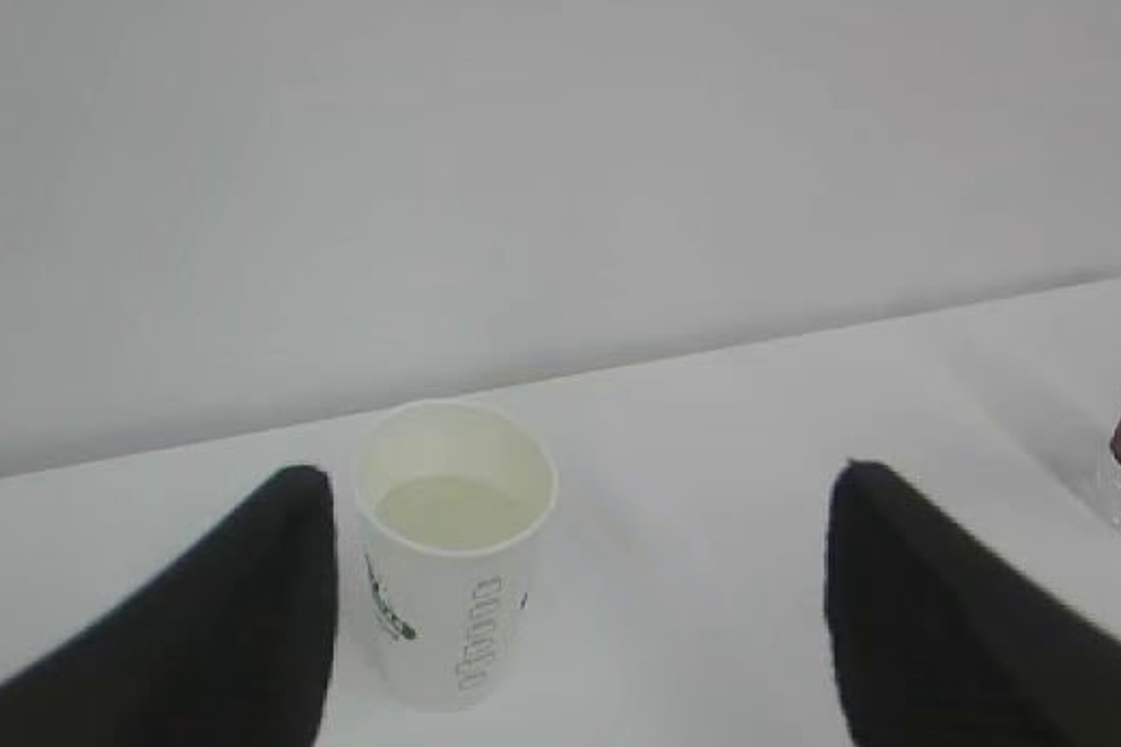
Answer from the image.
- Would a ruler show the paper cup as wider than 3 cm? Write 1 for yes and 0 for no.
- 1
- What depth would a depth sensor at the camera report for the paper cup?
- Around 40.6 cm
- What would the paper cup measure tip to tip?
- Around 13.1 cm
